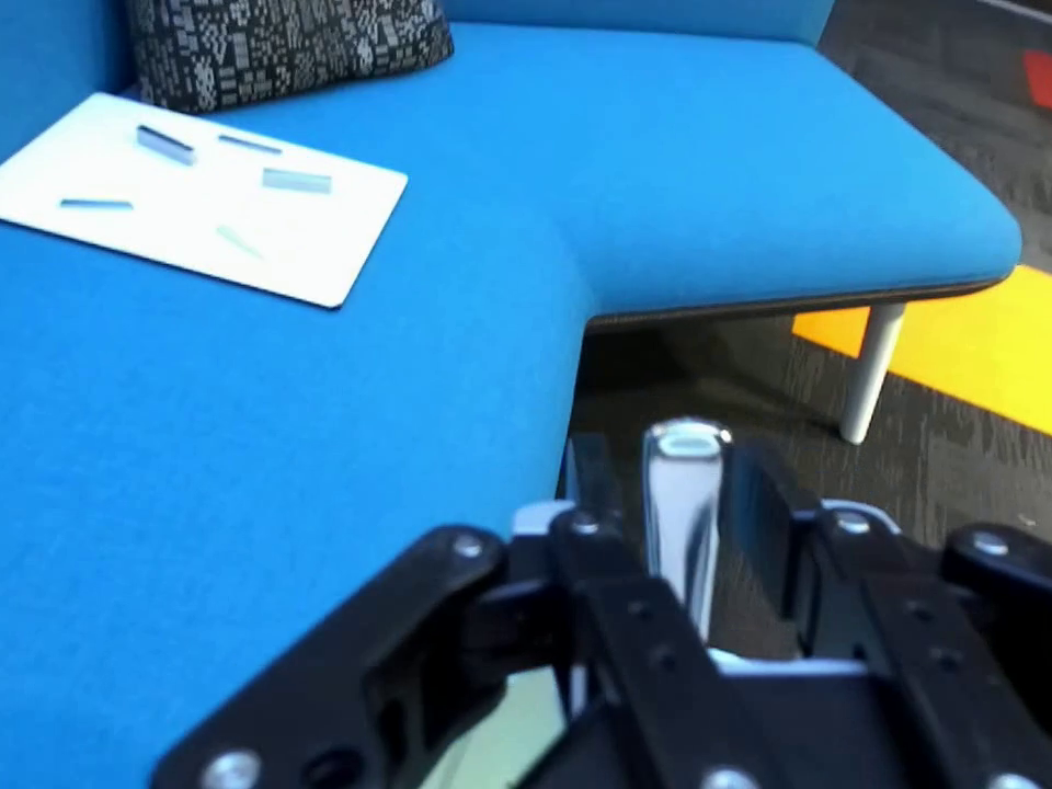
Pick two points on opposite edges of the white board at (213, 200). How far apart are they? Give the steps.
Physical size ≈ 28.7 cm
Endpoints: (21, 149), (374, 243)
Size in pixels = √((374 - 21)² + (243 - 149)²) = 365 px
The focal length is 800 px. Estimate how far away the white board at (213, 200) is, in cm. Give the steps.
Depth = focal length · physical size / size in pixels = 800 · 28.7 / 365 = 62.9 cm
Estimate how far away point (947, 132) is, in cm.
219.9
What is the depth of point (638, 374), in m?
1.268
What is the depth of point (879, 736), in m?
0.086
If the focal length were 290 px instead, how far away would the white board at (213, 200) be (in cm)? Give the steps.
Depth = focal length · physical size / size in pixels = 290 · 28.7 / 365 = 22.8 cm
